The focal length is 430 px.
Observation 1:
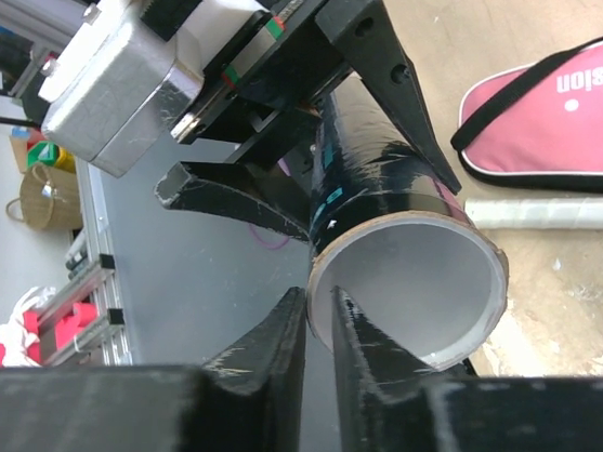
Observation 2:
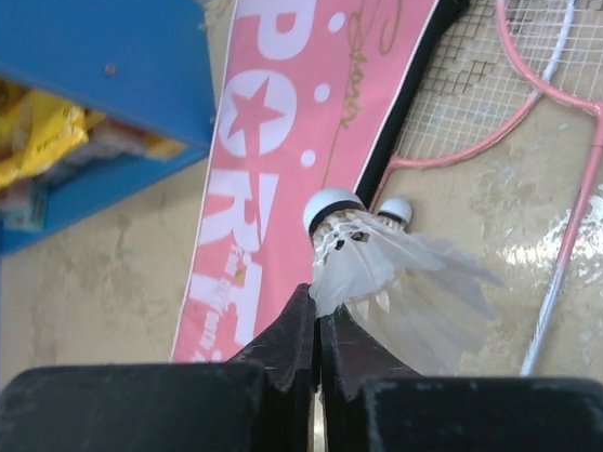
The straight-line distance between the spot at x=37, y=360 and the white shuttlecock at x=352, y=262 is 0.704 meters.
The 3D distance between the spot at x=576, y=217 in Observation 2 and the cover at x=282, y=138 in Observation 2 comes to 0.258 meters.
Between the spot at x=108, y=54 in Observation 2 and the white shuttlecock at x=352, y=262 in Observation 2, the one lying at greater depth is the spot at x=108, y=54 in Observation 2.
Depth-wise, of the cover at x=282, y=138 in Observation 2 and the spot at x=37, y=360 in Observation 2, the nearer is the cover at x=282, y=138 in Observation 2.
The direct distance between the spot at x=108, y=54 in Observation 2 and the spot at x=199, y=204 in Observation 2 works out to 0.177 meters.
